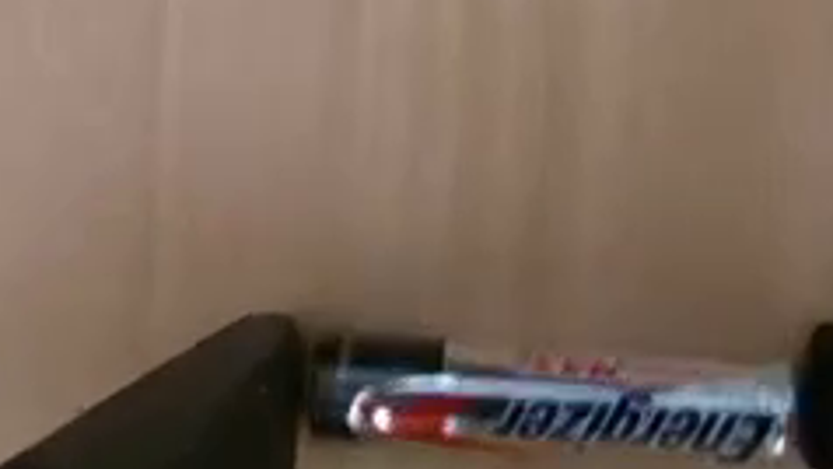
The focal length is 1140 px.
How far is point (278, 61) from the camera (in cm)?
10.0
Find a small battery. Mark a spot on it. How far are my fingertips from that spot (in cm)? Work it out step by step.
Where the fingertips would meet: pixel (591, 357), depth ≈ 11.0 cm
Small battery: pixel (418, 390), depth ≈ 9.4 cm
Ahead = object depth - fingertip depth = 9.4 - 11.0 = -1.6 cm
Right of the fingertips ≈ -1.6 cm
Down from the fingertips ≈ 0.0 cm
Distance = √(ahead² + right² + down²) = √((-1.6)² + (-1.6)² + 0.0²) = 2.3 cm
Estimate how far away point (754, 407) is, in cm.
9.4
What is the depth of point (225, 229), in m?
0.101
